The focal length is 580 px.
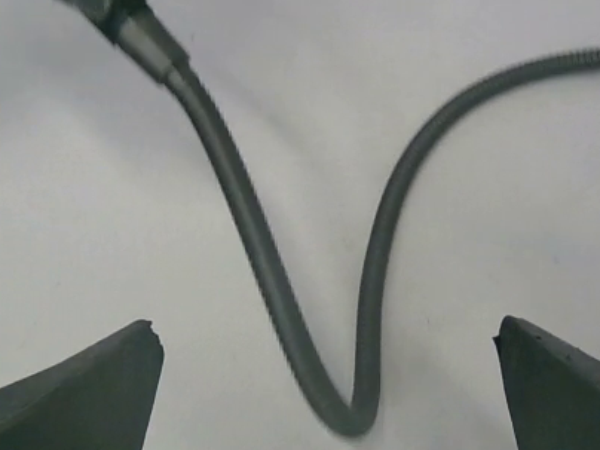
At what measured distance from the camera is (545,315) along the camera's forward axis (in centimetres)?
30.3

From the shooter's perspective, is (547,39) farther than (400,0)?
No

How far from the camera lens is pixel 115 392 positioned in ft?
0.39

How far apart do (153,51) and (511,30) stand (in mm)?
272

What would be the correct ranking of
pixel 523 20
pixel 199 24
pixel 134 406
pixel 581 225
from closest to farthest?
pixel 134 406, pixel 581 225, pixel 523 20, pixel 199 24

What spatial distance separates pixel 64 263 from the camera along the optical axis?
38.9cm

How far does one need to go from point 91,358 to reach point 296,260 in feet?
0.79

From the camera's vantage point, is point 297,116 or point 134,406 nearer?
point 134,406

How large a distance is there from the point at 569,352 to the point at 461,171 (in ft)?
0.85

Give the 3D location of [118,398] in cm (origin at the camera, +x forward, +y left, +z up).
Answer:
(12.0, 3.8, -3.6)

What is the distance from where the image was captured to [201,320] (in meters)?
0.35

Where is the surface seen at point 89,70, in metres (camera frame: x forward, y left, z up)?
(0.481, 0.167, 0.123)

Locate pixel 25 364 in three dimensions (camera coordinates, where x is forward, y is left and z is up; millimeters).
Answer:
(356, 166, -85)

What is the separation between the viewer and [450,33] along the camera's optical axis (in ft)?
1.39

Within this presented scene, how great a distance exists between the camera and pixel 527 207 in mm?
339

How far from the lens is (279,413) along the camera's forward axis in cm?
30.7

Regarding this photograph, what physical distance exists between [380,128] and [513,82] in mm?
92

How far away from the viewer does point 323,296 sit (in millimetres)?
337

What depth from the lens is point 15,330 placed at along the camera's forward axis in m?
0.37

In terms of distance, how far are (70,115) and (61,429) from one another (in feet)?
1.33

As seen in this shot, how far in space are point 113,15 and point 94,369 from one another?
186mm

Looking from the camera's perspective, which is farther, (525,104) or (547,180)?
(525,104)

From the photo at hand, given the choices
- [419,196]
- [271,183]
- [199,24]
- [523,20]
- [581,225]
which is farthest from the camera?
[199,24]
